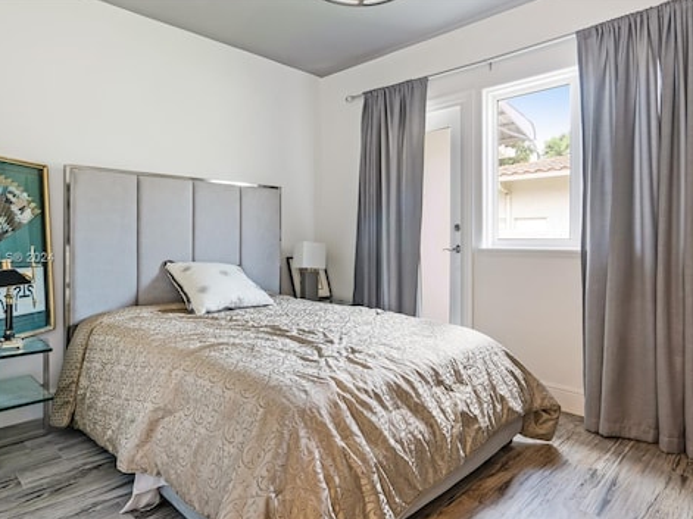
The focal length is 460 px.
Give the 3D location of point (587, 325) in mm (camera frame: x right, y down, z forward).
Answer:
(1382, 380, 2656)

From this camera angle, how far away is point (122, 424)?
200 cm

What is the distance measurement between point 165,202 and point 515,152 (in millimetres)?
2429

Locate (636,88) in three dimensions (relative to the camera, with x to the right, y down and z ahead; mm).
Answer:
(1557, -918, 2494)

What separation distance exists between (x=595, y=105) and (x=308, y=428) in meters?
2.43

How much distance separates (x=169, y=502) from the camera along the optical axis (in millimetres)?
1810

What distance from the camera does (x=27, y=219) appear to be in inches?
99.1

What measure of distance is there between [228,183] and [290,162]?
791mm

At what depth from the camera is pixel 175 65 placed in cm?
329

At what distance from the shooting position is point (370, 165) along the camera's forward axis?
3.77m

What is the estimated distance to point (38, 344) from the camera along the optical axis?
2411 mm

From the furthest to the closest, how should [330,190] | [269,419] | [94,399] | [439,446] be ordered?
1. [330,190]
2. [94,399]
3. [439,446]
4. [269,419]

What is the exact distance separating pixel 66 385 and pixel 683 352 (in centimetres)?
326

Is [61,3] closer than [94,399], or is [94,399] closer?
[94,399]

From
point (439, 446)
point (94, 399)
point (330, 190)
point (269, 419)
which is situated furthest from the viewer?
point (330, 190)

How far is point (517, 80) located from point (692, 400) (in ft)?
6.91

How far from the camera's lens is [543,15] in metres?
2.89

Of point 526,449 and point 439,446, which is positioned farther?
point 526,449

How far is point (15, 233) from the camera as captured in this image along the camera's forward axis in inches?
96.4

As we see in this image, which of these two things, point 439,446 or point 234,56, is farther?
point 234,56

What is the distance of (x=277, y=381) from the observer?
149 centimetres

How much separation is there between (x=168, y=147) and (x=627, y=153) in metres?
2.91

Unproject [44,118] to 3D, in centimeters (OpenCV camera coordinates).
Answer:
(-180, -84, 269)
